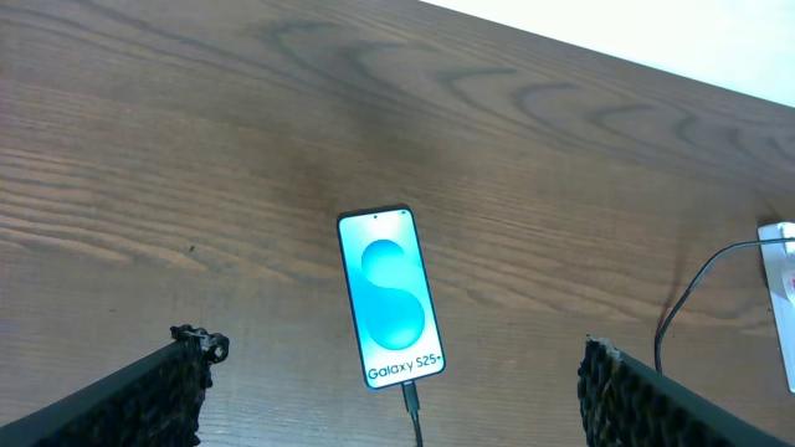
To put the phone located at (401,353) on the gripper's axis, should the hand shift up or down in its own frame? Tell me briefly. Move down.
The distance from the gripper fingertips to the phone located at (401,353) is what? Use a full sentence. The straight-line distance between the gripper tips and the phone located at (401,353) is 0.281 m.
